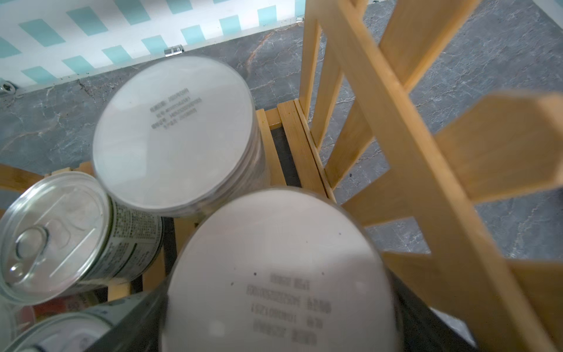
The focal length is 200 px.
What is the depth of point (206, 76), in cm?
11.4
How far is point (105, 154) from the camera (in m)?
0.101
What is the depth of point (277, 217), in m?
0.083
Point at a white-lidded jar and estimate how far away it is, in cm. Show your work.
Location: (179, 149)
Endpoints: (92, 156), (257, 121)
Size in the image = √((257 − 92)² + (156 − 121)²) = 169 px
Physical size ≈ 8.6 cm
Distance = focal length × physical size ÷ size in the image = 200 × 8.6 ÷ 169 = 10.2 cm
